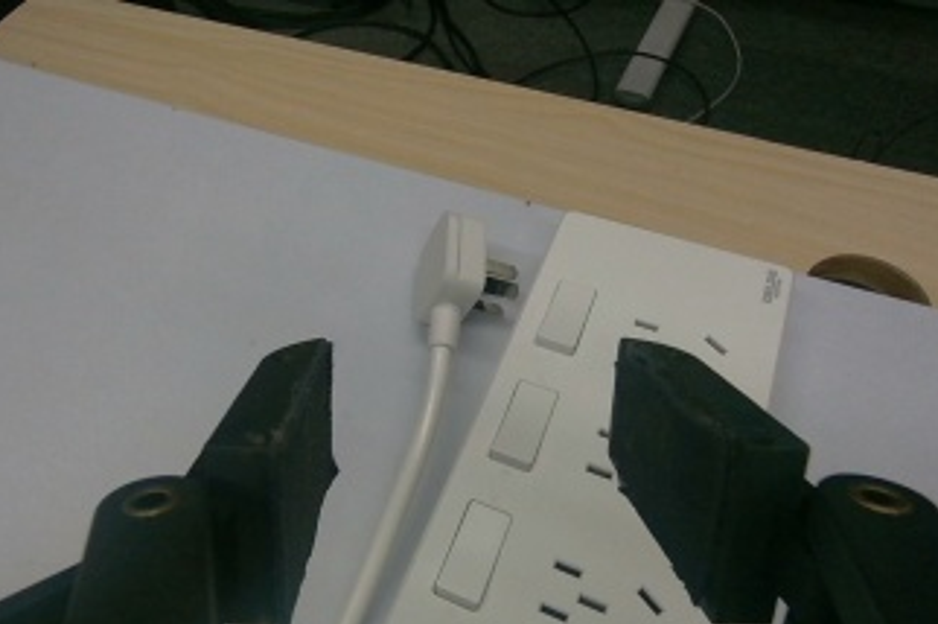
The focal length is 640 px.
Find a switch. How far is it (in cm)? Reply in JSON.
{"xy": [461, 584], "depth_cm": 18.1}
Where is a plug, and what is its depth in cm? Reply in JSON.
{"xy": [461, 278], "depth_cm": 22.7}
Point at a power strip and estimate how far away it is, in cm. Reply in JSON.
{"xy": [543, 610], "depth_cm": 17.6}
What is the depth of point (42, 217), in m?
0.307
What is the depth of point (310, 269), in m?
0.276
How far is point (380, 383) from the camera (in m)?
0.245
